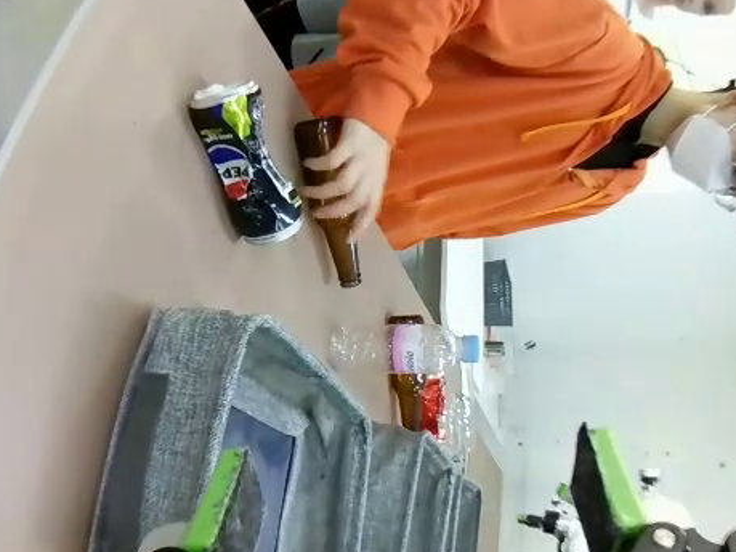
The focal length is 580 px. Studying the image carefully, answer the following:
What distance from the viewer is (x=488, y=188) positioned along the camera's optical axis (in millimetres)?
846

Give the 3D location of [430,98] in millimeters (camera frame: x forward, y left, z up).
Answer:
(773, -89, 243)

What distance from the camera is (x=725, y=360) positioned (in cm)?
340.3

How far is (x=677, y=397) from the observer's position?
3435 mm

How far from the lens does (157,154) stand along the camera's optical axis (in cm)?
39.9

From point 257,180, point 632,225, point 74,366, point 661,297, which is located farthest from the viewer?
point 661,297

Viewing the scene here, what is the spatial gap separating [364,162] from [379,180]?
33 mm

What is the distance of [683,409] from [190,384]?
385.2cm

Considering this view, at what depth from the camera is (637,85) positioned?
2.454 feet

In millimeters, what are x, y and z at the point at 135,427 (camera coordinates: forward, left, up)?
(321, 138, -91)

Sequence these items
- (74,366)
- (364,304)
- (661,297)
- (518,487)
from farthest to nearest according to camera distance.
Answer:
1. (518,487)
2. (661,297)
3. (364,304)
4. (74,366)

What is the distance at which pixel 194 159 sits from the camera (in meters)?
0.443

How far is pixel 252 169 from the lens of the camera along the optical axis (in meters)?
0.451

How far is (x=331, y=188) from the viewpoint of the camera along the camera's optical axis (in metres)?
0.614

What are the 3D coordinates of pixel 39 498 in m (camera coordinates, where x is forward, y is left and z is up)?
(0.268, 0.179, -0.123)

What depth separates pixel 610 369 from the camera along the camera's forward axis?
367.9cm

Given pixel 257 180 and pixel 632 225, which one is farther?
pixel 632 225

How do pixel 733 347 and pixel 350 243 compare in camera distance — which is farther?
pixel 733 347

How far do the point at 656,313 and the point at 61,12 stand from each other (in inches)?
136.01

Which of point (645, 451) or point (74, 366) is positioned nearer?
point (74, 366)

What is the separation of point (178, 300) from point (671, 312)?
3.532 m

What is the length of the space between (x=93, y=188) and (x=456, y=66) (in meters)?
0.567

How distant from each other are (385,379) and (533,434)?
313.5cm
